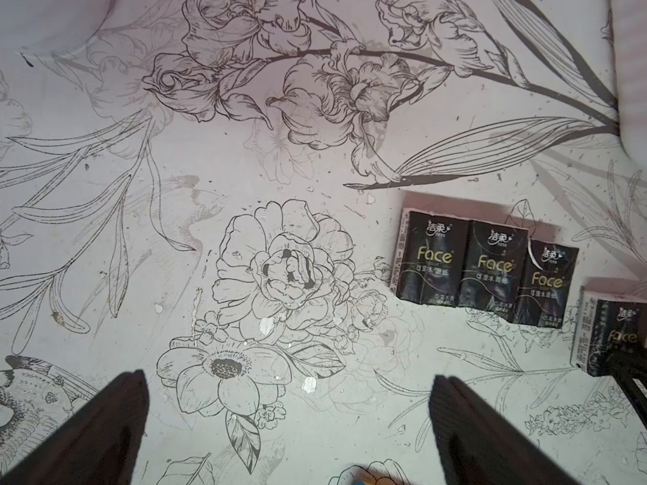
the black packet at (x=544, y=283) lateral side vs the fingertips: Right.
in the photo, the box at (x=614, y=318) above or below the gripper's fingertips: Above.
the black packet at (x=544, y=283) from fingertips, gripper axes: Right by 19.0 cm; down by 7.1 cm; forward by 13.5 cm.
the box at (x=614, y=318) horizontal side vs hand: Right.
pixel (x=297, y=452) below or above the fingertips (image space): Below.
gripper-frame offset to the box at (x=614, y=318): Right by 25.3 cm; down by 10.0 cm; forward by 13.0 cm.
